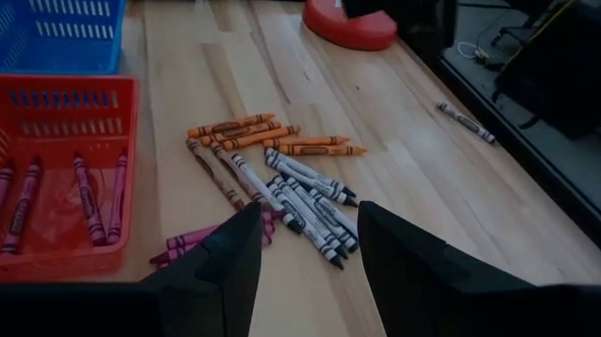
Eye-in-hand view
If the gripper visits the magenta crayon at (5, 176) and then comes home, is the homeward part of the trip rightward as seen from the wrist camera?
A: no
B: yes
B
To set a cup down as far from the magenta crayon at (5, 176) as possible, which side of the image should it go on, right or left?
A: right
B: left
A
